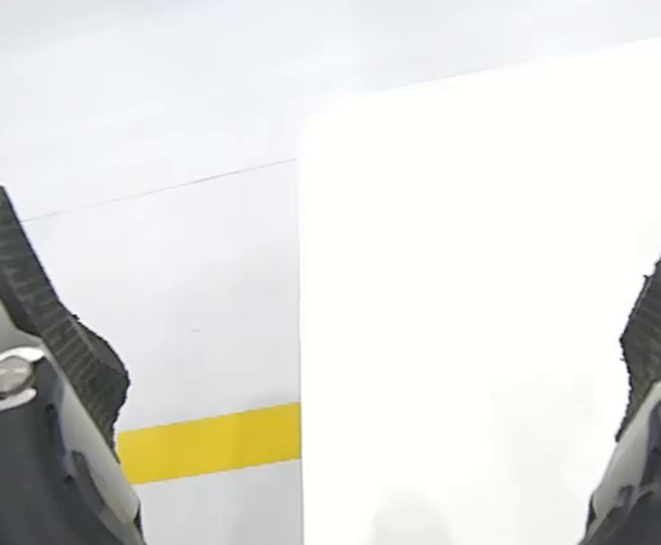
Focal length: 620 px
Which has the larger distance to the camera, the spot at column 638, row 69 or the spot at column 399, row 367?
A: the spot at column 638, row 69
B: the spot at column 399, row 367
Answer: A
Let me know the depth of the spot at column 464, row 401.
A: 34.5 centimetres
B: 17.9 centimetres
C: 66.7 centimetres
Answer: A
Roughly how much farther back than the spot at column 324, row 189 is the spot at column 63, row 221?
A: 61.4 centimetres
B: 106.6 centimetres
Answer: B
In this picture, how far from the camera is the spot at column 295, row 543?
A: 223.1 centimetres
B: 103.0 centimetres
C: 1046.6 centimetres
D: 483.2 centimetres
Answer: B
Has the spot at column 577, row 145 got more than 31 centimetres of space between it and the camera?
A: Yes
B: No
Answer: A
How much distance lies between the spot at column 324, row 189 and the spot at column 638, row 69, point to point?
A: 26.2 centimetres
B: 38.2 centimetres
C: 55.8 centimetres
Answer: A
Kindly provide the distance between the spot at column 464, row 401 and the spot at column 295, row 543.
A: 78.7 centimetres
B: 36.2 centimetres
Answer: A
